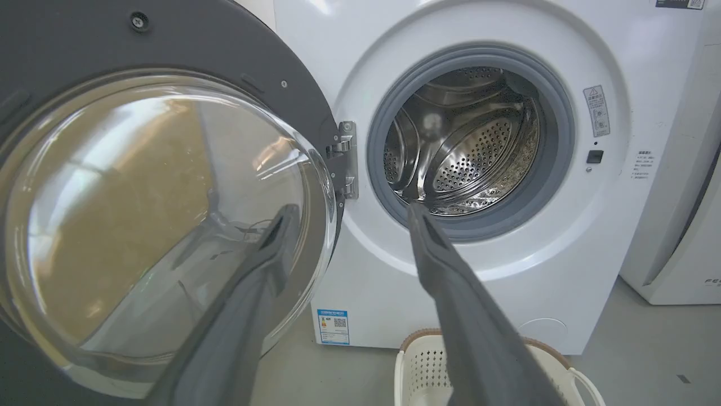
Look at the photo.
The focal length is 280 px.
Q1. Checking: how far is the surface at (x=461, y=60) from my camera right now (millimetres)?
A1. 404 mm

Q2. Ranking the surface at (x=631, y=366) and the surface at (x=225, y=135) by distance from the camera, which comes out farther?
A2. the surface at (x=631, y=366)

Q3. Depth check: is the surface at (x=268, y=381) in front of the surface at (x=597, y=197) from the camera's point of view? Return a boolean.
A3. false

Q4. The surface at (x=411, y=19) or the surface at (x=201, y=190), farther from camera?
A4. the surface at (x=411, y=19)

